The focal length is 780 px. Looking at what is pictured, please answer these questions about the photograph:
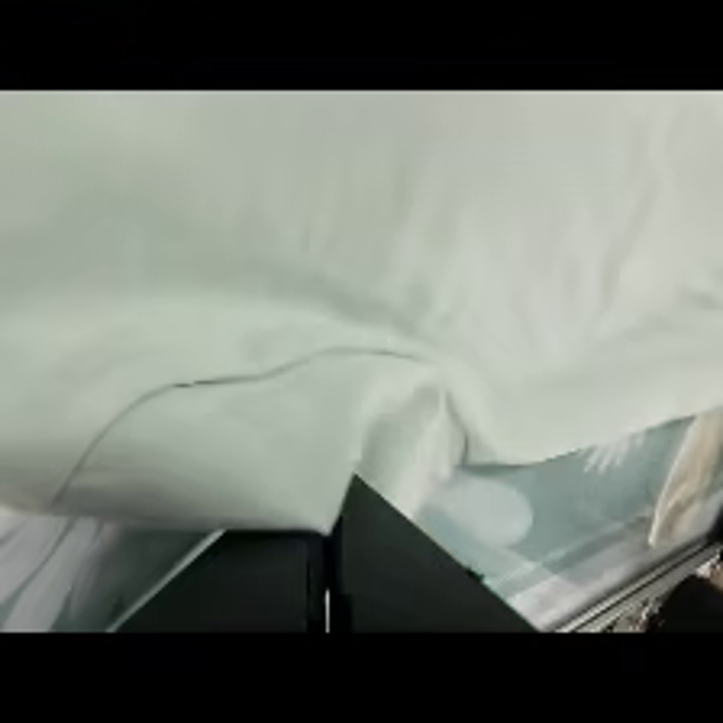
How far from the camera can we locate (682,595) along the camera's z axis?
68.8 cm

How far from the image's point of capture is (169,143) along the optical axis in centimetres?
16.9

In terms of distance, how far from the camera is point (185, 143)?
0.17 m

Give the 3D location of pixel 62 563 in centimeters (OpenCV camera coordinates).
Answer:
(-7.0, 4.9, 19.9)

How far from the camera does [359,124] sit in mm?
204

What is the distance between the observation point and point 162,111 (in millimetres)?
165

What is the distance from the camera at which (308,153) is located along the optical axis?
19.6 cm

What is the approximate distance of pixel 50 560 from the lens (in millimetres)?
196

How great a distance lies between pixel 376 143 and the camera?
0.21 m

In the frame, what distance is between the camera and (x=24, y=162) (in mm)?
151

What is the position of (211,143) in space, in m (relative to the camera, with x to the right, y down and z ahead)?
(-0.029, -0.052, 0.176)
